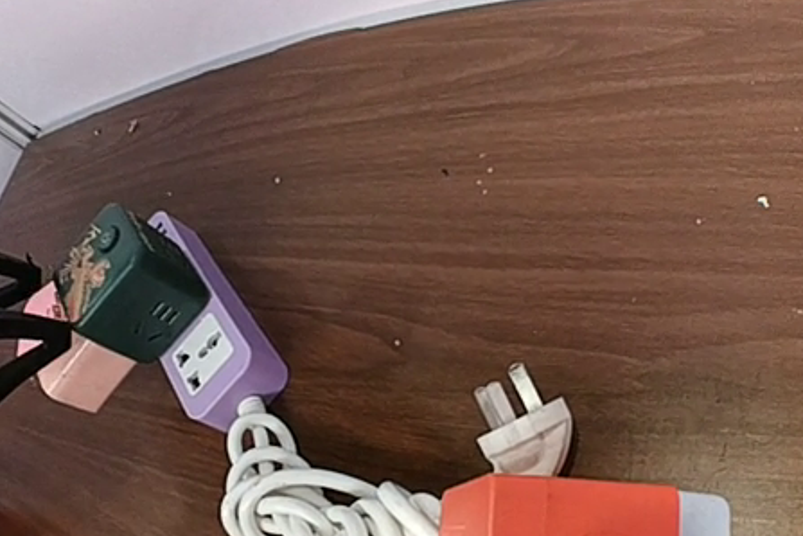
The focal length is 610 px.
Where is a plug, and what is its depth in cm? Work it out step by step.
Position in the image: (529, 443)
Edge pixels: (485, 419), (572, 419)
Span in the image = 572 - 485 = 87 px
Actual span ≈ 3.1 cm
Depth = focal length · actual span / span in the image = 610 · 3.1 / 87 = 21.7 cm
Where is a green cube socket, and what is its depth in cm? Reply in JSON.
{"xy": [133, 294], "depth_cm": 27.4}
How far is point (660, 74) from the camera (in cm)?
27.6
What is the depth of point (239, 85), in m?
0.438
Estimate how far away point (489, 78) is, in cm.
32.5
